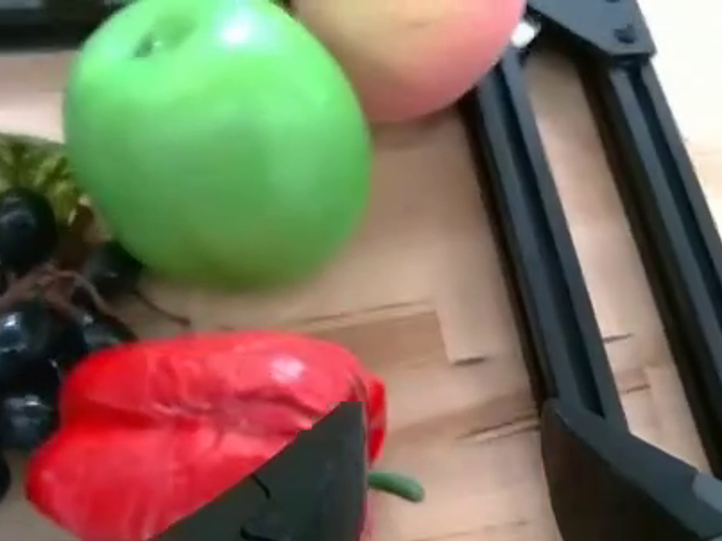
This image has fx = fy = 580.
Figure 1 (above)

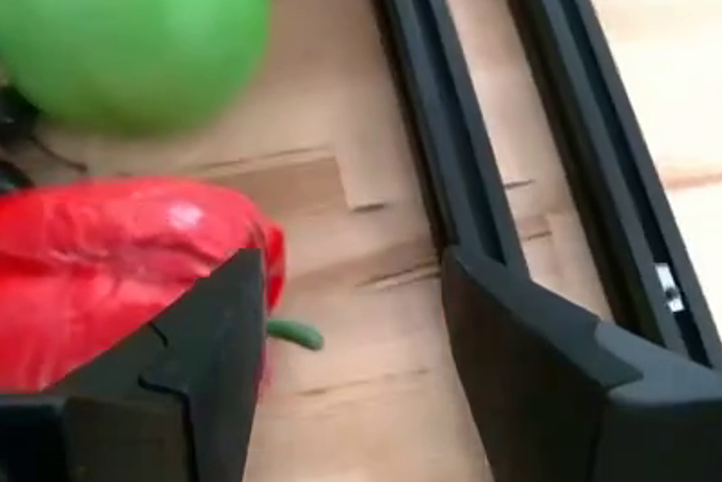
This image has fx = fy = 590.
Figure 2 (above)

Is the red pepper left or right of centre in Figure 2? Left
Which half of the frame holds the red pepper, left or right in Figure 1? Left
